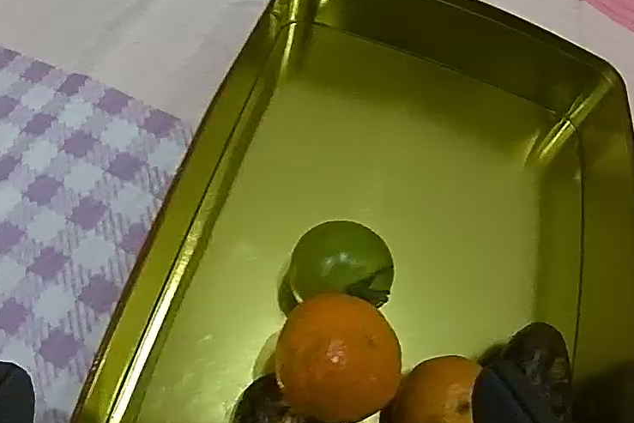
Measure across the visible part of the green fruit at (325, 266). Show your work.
True size ≈ 3.8 cm
Endpoints: (286, 270), (393, 260)
Size in pixels = √((393 - 286)² + (270 - 260)²) = 107 px
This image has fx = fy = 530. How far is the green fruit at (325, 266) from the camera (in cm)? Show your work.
Depth = focal length × true size / size in pixels = 530 × 3.8 / 107 = 18.8 cm
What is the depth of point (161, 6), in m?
0.274
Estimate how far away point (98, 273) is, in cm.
20.2
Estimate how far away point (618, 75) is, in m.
0.211
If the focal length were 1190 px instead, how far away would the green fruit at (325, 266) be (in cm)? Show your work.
Depth = focal length × true size / size in pixels = 1190 × 3.8 / 107 = 42.3 cm
